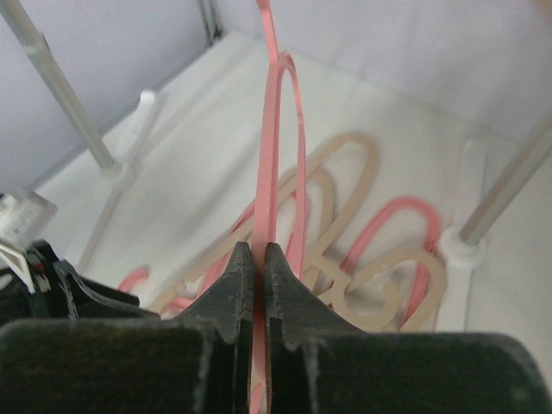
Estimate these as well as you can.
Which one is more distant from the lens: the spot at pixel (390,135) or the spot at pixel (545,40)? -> the spot at pixel (390,135)
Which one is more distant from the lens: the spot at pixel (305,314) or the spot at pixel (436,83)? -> the spot at pixel (436,83)
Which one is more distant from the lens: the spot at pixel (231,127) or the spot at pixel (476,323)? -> the spot at pixel (231,127)
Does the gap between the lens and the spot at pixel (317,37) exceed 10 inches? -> yes
